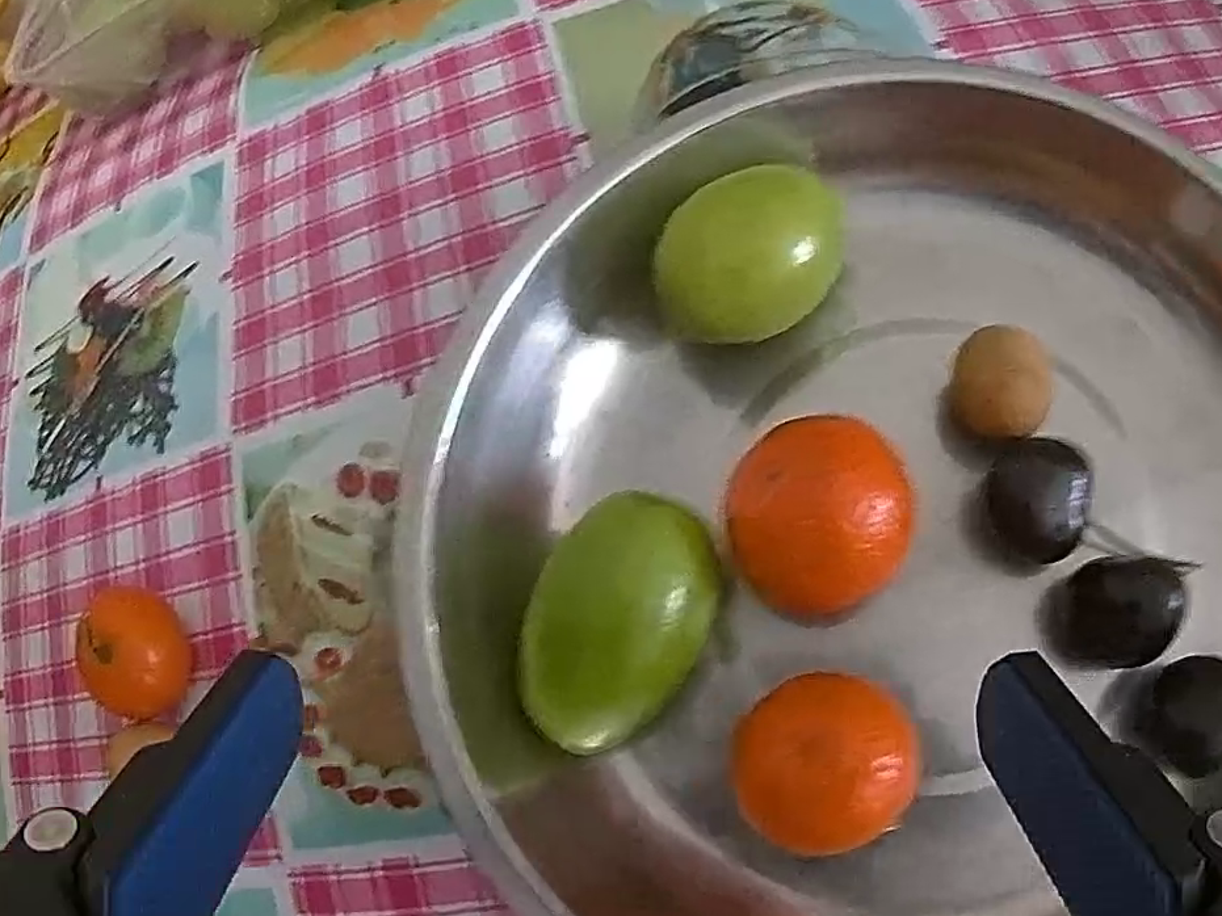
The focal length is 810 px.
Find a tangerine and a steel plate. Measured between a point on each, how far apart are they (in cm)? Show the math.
Tangerine: at (823, 500), depth ≈ 15.3 cm
Steel plate: at (1217, 394), depth ≈ 16.9 cm
Difference across the image ≈ 11.7 cm
Depth difference = 16.9 - 15.3 = 1.6 cm
Total distance = sqrt(difference across the image^2 + depth difference^2) = sqrt(11.7^2 + 1.6^2) = 11.8 cm
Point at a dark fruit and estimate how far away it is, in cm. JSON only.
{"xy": [1196, 707], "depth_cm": 13.4}
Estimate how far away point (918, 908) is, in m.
0.149
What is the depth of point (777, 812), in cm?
13.9
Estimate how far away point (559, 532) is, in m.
0.190
